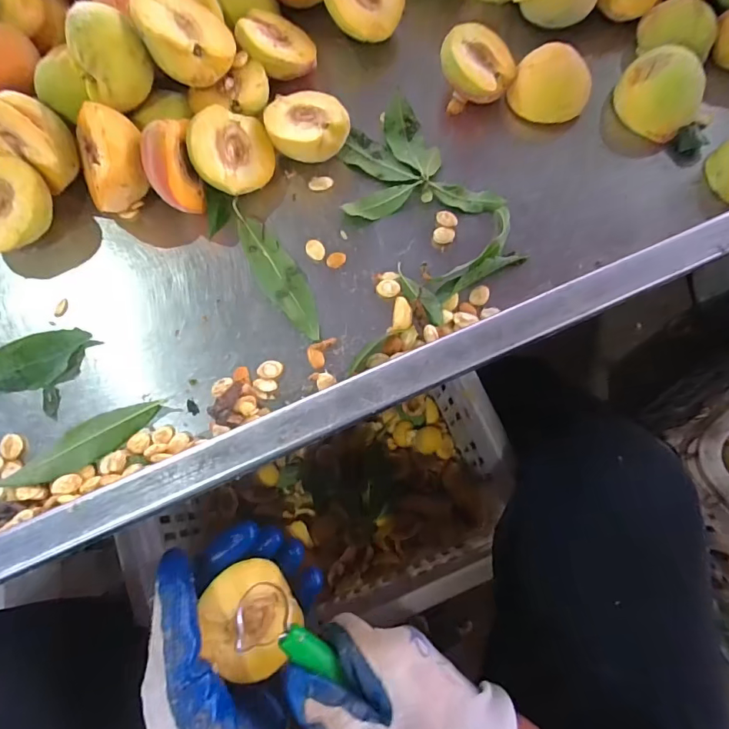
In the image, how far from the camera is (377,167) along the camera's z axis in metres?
0.35

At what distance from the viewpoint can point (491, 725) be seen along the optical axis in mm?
242

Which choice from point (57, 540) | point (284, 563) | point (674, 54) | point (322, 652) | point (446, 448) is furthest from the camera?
point (446, 448)

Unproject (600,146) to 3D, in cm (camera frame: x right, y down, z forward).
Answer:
(18.0, -16.7, 35.1)

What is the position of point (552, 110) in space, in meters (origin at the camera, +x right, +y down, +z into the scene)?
(0.142, -0.192, 0.346)

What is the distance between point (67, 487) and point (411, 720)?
0.777 ft

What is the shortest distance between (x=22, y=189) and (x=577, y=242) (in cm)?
38.8

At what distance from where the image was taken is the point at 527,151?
0.35m

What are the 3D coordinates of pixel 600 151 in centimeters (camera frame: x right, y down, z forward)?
(18.1, -16.3, 35.1)

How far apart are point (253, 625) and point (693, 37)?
0.52 meters

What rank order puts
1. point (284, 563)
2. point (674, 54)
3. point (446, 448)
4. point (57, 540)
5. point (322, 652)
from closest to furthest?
point (57, 540), point (322, 652), point (284, 563), point (674, 54), point (446, 448)

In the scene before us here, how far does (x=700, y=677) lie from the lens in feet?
0.82

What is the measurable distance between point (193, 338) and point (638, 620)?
325mm

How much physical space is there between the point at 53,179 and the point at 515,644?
0.46m

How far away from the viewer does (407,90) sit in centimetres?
38.1

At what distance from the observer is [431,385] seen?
25.8 cm

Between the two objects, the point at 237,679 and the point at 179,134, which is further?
the point at 179,134

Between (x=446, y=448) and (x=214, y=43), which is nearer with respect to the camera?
(x=214, y=43)

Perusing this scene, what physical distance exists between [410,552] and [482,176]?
38.8 centimetres

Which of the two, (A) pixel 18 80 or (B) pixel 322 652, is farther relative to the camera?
(A) pixel 18 80

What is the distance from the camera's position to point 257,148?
1.082 feet

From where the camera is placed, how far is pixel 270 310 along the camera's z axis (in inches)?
12.59

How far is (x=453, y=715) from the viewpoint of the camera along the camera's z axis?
23.9cm
